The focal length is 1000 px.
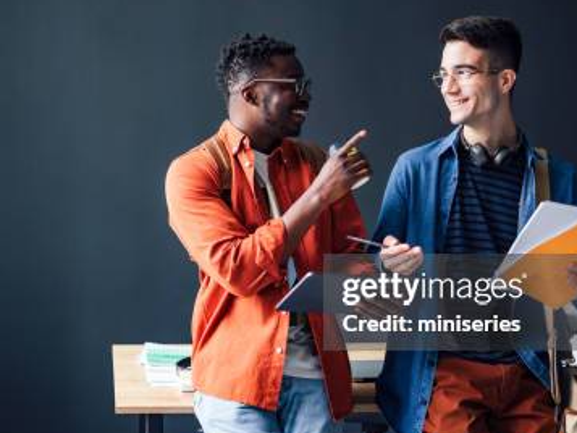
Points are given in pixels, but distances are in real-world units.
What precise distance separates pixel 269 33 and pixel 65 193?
1.28m

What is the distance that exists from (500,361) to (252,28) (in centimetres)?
295

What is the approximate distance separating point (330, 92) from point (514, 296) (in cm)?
276

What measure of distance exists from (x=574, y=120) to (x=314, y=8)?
4.81 ft

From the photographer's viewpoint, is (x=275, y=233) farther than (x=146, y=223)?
No

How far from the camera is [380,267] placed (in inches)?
94.6

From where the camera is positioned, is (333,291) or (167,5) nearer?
(333,291)

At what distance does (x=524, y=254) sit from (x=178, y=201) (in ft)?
2.55

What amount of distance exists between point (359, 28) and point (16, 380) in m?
2.42

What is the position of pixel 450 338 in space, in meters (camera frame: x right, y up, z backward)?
(0.38, -0.29, -2.40)

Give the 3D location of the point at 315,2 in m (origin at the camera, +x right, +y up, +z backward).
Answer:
(0.14, 1.07, -4.99)

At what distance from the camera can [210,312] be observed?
232 centimetres

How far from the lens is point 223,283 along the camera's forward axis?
2201mm

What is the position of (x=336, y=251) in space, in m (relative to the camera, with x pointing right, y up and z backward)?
(0.12, -0.08, -2.46)

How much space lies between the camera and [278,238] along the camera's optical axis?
85.4 inches

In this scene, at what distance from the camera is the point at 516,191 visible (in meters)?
2.49

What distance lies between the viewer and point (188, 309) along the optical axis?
4.95 m

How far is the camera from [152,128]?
4872 mm

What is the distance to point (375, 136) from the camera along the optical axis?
200 inches

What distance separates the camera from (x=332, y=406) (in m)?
2.24

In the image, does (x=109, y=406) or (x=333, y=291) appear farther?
(x=109, y=406)
